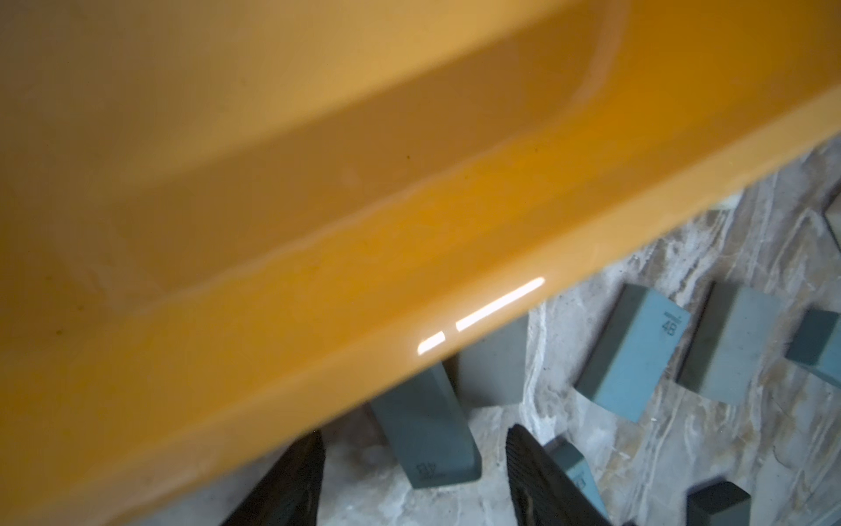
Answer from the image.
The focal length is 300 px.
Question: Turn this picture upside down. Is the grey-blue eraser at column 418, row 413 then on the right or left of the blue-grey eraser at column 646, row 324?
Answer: Right

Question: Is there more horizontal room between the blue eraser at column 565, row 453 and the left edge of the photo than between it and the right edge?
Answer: Yes

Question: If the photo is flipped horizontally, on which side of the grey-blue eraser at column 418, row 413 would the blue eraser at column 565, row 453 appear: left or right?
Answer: Left

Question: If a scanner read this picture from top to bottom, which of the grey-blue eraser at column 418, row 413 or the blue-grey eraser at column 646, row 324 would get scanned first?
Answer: The blue-grey eraser

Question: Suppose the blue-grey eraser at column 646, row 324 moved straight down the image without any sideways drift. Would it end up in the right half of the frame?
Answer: Yes

